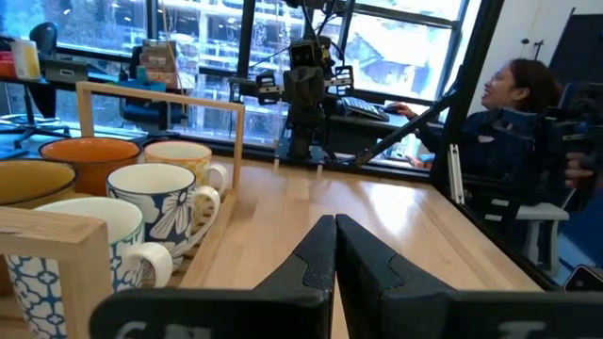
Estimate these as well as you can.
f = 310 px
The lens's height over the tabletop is 25.2 cm.
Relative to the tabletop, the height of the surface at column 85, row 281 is 15.8 cm.
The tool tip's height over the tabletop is 19.8 cm.
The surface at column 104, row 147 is 9.3 cm above the tabletop.
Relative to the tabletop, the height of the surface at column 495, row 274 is 0.0 cm.
